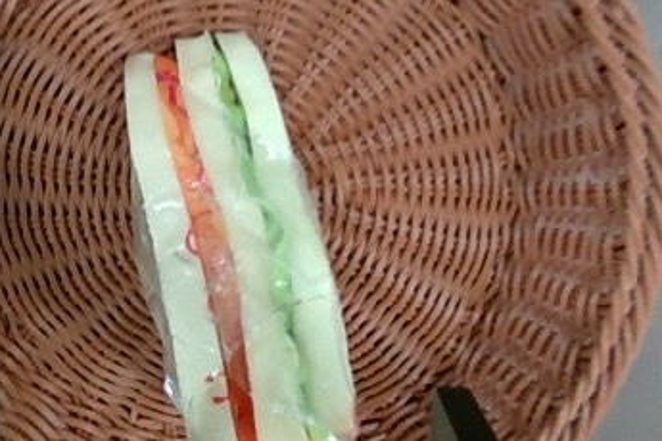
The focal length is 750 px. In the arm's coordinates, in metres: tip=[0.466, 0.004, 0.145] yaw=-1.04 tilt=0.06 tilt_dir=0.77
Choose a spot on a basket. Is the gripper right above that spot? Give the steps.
Basket: at (446, 25)
Going straight down, the gripper lands at: (229, 344)
Offset right in the image ≈ 0.077 m
Offset up in the image ≈ 0.089 m
Image right, in the arm's axes = (cos(yaw), sin(yaw)) = (cos(-1.04), sin(-1.04)) = (0.506, -0.862)
Image up, in the arm's axes = (-sin(yaw), cos(yaw)) = (0.862, 0.506)
Move = offset right × image right + offset up × image up = 0.077 × (0.506, -0.862) + 0.089 × (0.862, 0.506) = (0.116, -0.021) m
New position = tip + move = (0.466, 0.004) + (0.116, -0.021) = (0.582, -0.017) m
Distance to move = √(0.116² + (-0.021)²) = 0.118 m
Lined up (within 0.02 m)? 0.118 ≥ 0.02, so no
